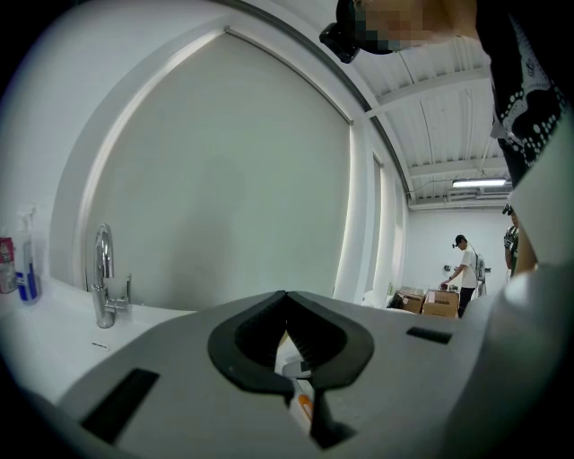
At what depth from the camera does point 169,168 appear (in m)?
0.417

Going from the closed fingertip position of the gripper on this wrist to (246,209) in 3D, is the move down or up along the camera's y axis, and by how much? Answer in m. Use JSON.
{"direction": "up", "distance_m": 0.142}

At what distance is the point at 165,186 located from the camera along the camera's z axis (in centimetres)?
41.3

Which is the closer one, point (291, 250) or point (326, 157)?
point (291, 250)

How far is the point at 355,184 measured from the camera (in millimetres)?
1196

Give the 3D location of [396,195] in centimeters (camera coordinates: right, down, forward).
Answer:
(239.7, -69.6, 243.6)

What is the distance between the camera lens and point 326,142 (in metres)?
1.012

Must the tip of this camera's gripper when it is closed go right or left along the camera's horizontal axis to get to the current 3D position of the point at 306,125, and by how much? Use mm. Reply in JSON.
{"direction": "right", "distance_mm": 139}

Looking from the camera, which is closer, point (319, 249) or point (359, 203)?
point (319, 249)

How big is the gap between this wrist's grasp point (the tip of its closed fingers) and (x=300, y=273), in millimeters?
790

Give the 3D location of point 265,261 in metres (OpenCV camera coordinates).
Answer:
(-0.114, 0.177, 0.695)

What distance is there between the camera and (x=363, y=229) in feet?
3.511

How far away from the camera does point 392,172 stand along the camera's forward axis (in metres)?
1.874

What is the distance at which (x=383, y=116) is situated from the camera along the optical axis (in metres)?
1.208

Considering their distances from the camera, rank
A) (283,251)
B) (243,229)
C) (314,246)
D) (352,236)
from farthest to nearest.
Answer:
1. (352,236)
2. (314,246)
3. (283,251)
4. (243,229)

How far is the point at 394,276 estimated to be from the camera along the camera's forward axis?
217.7 centimetres

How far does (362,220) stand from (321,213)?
0.429 meters

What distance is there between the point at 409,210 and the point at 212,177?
474.7 cm

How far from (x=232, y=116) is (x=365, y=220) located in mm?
1207

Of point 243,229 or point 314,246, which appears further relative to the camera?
point 314,246

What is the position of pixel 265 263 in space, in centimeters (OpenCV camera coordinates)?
(-11.0, 18.7, 69.7)

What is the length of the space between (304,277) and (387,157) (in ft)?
7.630

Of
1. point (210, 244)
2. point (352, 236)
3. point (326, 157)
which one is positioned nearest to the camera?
point (210, 244)

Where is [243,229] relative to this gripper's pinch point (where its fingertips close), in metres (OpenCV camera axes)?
(-0.212, -0.043, 0.512)

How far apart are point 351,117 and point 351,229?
1.383 meters

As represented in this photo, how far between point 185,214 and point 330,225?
0.946m

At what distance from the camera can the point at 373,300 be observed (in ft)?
5.527
